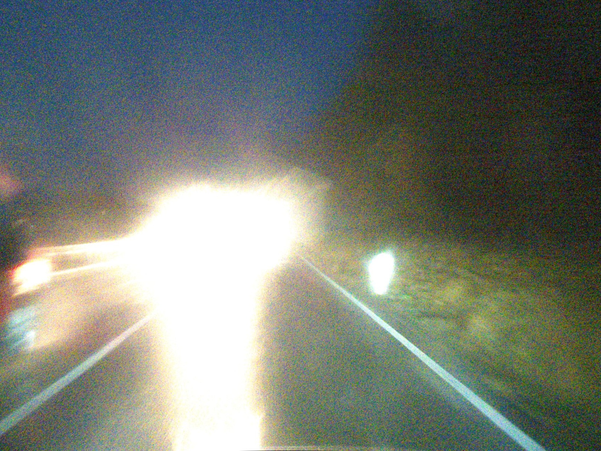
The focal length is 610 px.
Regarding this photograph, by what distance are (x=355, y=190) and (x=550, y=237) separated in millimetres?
29935

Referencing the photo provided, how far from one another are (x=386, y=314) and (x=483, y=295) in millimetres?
2540

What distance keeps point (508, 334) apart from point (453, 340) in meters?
1.37

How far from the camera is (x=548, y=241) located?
40.9 feet

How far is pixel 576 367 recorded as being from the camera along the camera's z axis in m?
6.23

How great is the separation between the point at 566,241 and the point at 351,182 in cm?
3004

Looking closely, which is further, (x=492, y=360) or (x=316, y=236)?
(x=316, y=236)

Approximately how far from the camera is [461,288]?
499 inches

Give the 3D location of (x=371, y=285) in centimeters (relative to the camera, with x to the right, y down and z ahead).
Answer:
(175, 141, 1504)

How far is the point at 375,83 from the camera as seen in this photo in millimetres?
24128

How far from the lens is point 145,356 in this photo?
6.97m

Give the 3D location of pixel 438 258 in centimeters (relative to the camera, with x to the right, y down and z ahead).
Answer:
(399, 90, 1764)

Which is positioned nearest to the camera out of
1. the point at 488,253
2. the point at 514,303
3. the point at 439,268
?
the point at 514,303

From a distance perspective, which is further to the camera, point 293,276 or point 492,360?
point 293,276

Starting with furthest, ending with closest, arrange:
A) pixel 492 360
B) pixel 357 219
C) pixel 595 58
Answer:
1. pixel 357 219
2. pixel 595 58
3. pixel 492 360

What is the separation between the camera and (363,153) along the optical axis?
40.0 meters

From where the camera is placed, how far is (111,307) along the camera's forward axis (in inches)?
434

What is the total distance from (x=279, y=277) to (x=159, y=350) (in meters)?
10.4

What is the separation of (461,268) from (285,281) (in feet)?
15.0

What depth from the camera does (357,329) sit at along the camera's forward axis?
8.94 m

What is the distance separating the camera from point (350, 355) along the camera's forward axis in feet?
23.5

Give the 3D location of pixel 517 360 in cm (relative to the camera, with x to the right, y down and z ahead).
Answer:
(248, 148, 700)

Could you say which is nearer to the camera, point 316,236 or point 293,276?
point 293,276
